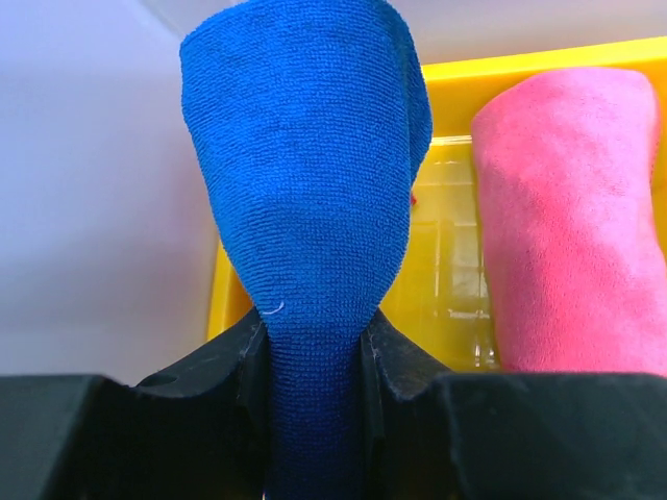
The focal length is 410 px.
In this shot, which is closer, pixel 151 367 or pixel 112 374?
pixel 112 374

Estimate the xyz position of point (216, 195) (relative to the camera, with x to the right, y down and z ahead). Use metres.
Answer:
(-0.032, -0.016, 0.109)

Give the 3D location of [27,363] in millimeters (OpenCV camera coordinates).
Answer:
(-112, 39, 146)

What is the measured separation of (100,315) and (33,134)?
0.249 ft

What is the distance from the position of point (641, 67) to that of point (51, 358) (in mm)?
287

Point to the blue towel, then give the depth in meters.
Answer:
(301, 186), 0.096 meters

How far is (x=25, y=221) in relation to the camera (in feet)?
0.474

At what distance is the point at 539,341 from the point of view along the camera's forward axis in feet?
0.579

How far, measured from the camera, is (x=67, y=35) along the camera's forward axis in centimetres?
15.8

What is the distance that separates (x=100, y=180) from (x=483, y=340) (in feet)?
0.690

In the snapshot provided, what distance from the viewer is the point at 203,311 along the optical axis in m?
0.242

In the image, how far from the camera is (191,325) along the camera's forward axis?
233 mm

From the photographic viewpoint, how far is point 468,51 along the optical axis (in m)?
0.216

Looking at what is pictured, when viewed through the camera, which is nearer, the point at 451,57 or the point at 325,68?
the point at 325,68

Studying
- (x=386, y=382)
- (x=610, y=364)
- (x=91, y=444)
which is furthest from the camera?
(x=610, y=364)

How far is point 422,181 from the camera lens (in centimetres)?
26.3

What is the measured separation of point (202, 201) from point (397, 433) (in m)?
0.216

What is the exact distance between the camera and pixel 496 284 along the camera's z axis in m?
0.207
